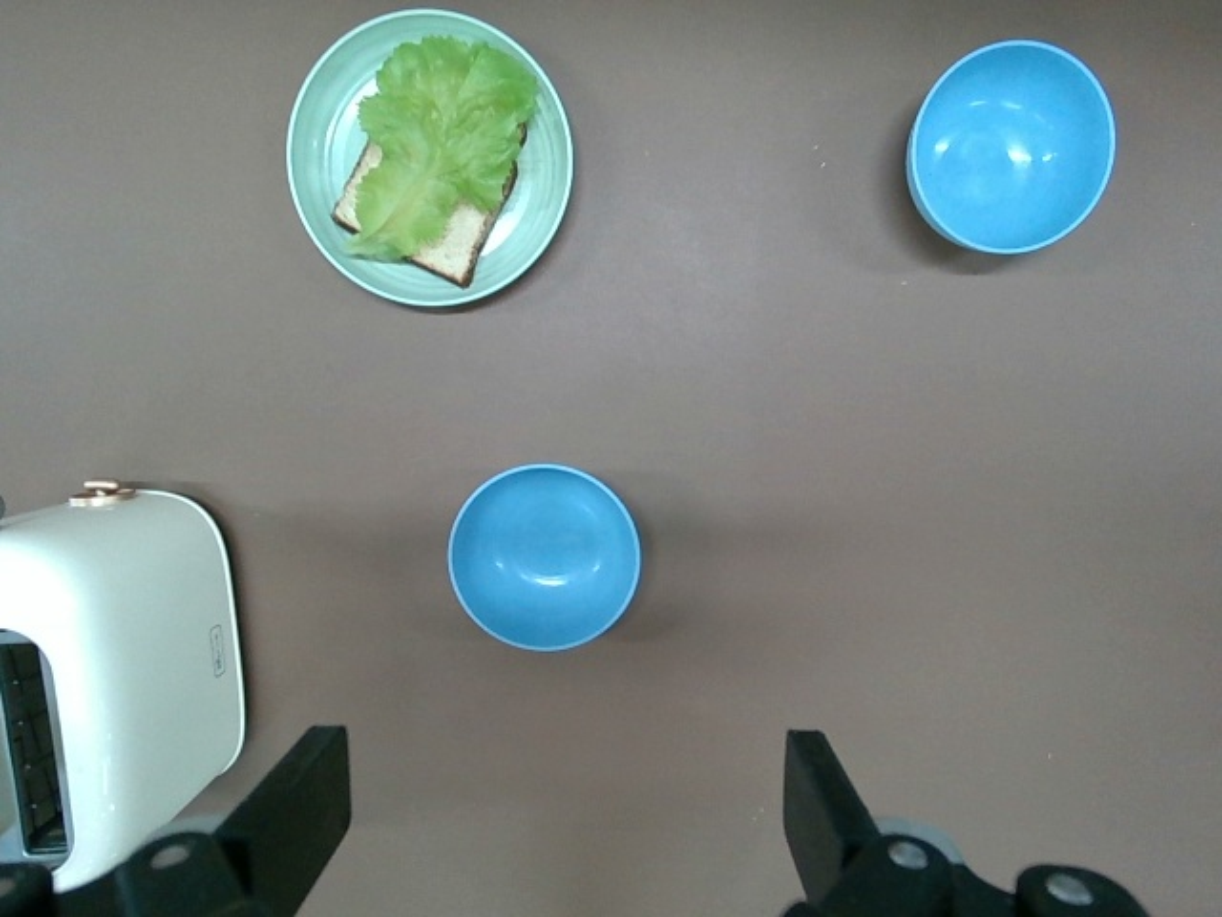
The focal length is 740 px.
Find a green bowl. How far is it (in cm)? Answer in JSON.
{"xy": [325, 132], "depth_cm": 51.8}
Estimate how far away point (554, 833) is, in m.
0.602
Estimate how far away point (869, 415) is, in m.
0.555
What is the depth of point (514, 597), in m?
0.556
